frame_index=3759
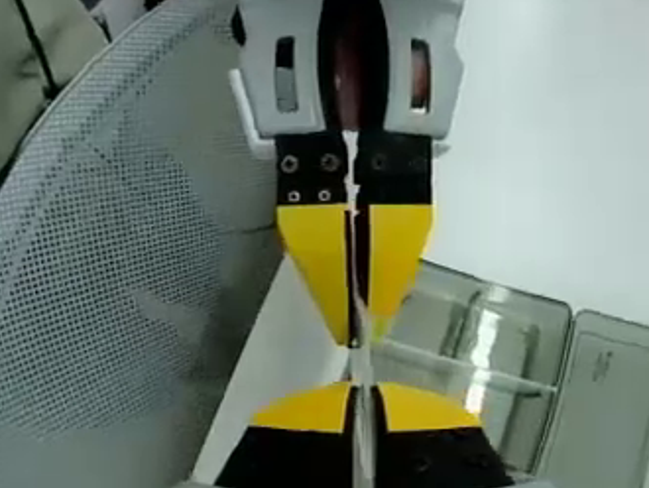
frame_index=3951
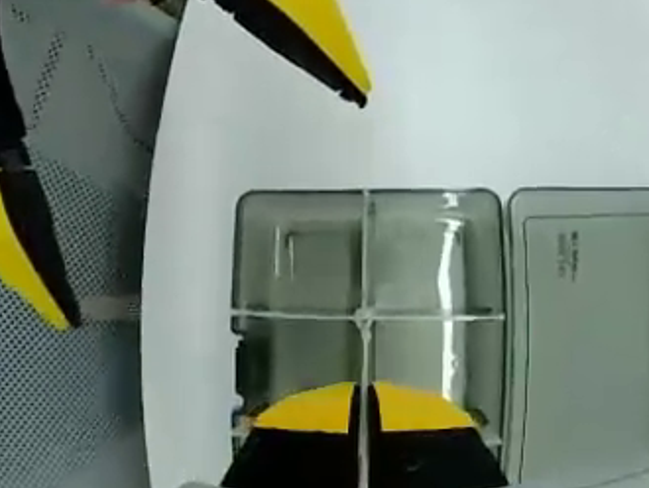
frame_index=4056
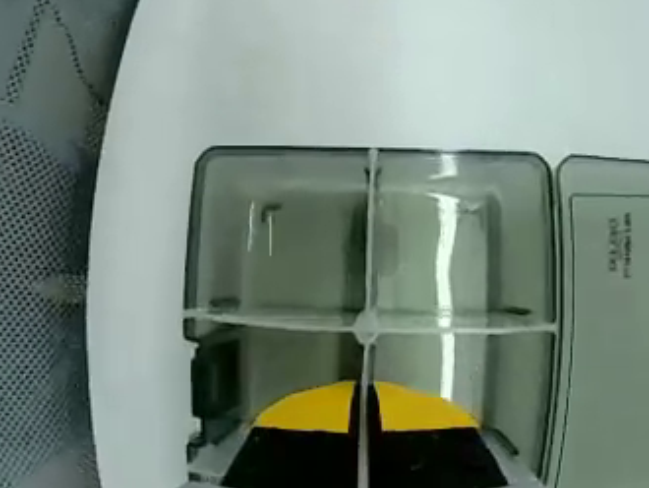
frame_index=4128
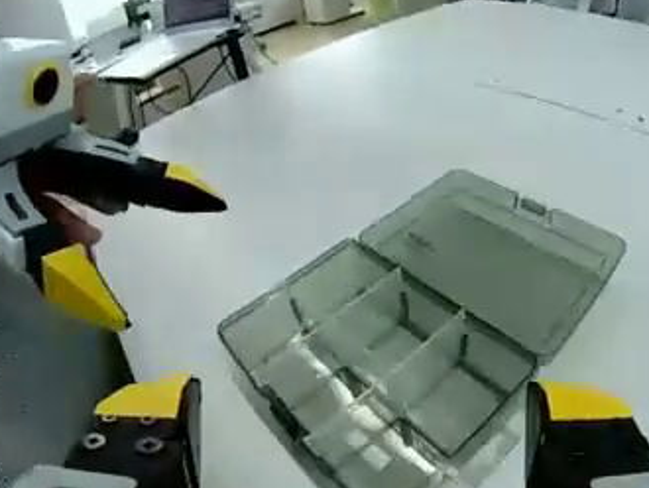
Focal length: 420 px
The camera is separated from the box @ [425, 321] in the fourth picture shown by 27 centimetres.
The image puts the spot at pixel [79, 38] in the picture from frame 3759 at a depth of 25 centimetres.
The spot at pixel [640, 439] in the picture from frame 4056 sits 13 centimetres from the camera.
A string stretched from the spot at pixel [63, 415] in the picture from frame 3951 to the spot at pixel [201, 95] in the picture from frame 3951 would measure 23 centimetres.
